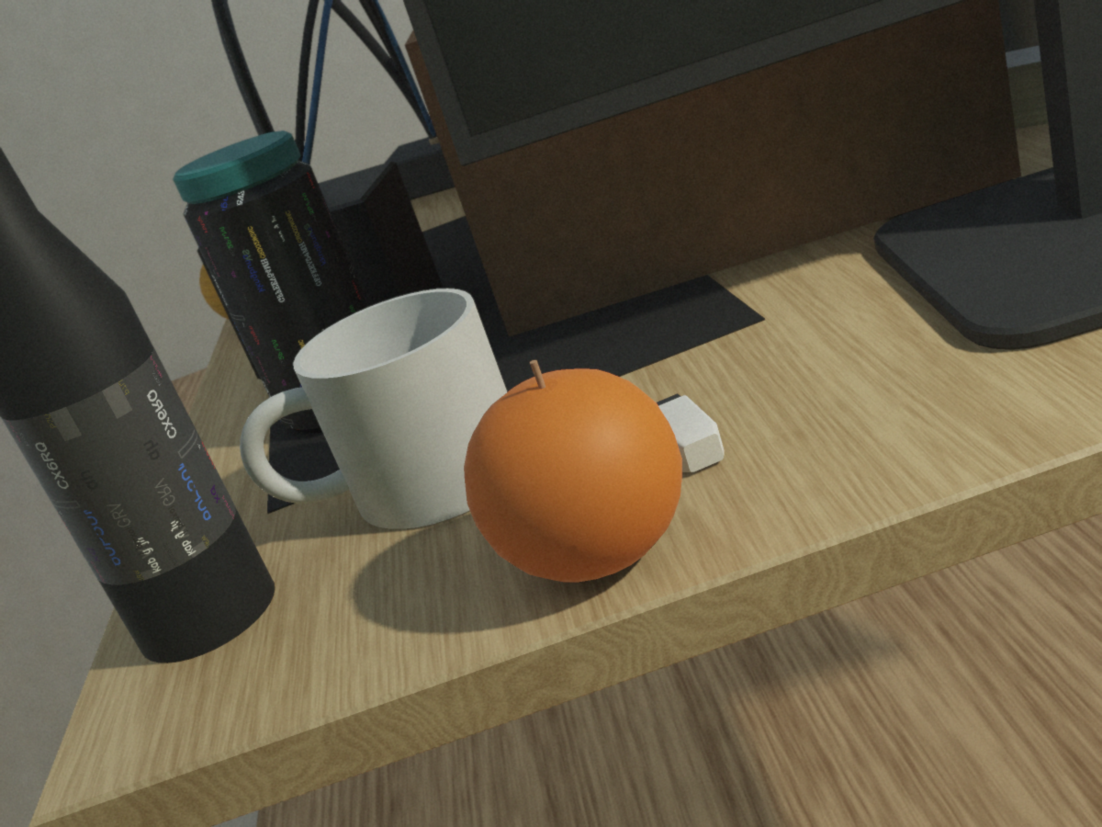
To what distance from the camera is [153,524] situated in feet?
1.384

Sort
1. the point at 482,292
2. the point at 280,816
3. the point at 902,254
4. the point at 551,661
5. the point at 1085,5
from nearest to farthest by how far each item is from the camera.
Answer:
1. the point at 551,661
2. the point at 1085,5
3. the point at 902,254
4. the point at 482,292
5. the point at 280,816

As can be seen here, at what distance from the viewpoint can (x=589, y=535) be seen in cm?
37.1

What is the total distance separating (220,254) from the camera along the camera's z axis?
0.560 m

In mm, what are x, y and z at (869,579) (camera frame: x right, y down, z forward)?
(112, 58, 393)

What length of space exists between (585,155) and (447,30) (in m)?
0.152

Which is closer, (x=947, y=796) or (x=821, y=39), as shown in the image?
(x=821, y=39)

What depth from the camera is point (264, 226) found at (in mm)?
551

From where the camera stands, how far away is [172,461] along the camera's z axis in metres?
0.423

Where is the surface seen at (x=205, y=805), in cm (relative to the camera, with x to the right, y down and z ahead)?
(-12.1, 13.8, 39.2)

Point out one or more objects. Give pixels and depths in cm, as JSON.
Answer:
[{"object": "mug", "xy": [388, 408], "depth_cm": 45.5}]

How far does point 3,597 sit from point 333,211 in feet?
1.816

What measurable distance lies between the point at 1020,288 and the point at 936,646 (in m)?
0.884

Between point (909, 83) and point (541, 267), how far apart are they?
0.221 meters

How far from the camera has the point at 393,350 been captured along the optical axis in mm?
528

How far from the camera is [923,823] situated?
1.071 meters

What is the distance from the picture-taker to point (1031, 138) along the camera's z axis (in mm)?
671

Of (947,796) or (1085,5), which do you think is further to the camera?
(947,796)
